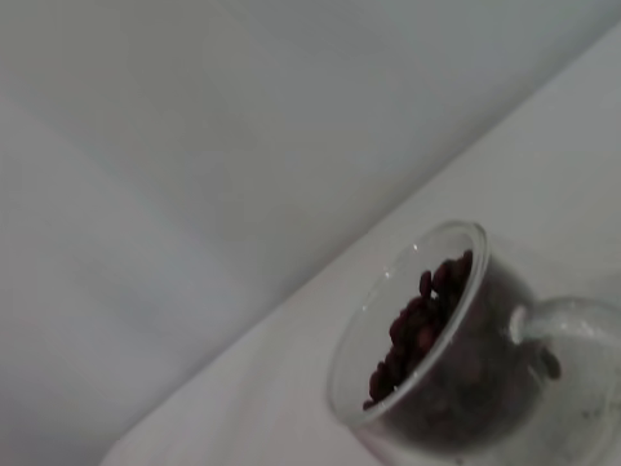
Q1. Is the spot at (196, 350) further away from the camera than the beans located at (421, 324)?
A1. Yes

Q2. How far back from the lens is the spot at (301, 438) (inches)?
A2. Close to 19.2 in.

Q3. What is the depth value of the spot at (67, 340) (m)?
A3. Depth: 0.827 m.

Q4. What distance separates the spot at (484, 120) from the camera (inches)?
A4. I'd estimate 21.8 in.

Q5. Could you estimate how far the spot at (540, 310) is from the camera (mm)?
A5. I'd estimate 246 mm.

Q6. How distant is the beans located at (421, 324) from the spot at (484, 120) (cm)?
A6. It comes to 29.8 cm.

